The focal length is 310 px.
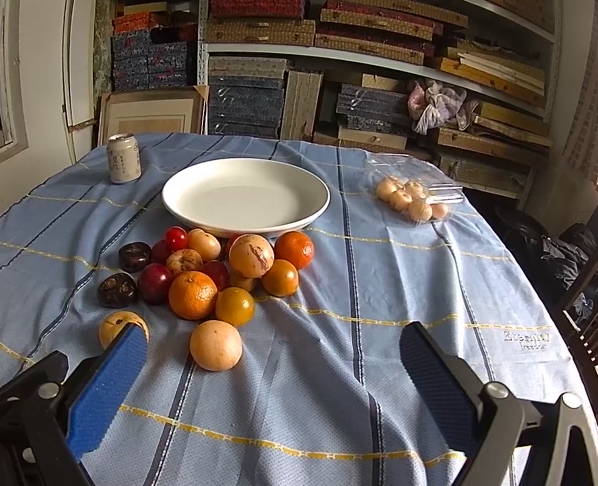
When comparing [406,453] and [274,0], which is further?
[274,0]

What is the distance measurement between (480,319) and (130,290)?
0.394 meters

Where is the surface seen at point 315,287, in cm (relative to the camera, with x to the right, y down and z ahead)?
(1.8, 5.0, 34.2)

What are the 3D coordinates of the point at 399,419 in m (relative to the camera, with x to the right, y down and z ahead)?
(0.086, 0.144, 0.214)

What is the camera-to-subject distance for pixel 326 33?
1215 mm

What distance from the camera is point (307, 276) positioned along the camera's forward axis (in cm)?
35.7

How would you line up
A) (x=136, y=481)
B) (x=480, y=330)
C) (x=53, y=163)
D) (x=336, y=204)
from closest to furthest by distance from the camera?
(x=136, y=481) → (x=480, y=330) → (x=336, y=204) → (x=53, y=163)

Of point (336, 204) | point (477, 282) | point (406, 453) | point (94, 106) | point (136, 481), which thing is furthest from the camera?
point (94, 106)

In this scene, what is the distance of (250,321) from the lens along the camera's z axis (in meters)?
0.292

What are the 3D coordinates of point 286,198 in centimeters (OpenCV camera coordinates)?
(-2.0, -7.5, 50.8)

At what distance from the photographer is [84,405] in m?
0.058

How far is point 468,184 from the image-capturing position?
1.410m

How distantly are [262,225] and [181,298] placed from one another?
190mm

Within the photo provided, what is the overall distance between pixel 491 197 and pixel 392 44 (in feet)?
3.199

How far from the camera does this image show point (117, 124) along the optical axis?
138.7cm

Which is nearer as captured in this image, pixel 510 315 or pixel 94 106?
pixel 510 315

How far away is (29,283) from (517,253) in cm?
152.8

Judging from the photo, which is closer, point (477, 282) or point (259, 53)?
point (477, 282)

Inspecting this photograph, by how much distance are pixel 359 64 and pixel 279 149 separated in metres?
0.986

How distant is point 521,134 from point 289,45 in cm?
125.1

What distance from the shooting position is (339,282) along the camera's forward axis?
357mm

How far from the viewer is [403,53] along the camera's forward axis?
1.200 m

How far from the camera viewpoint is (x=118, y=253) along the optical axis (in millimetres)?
320
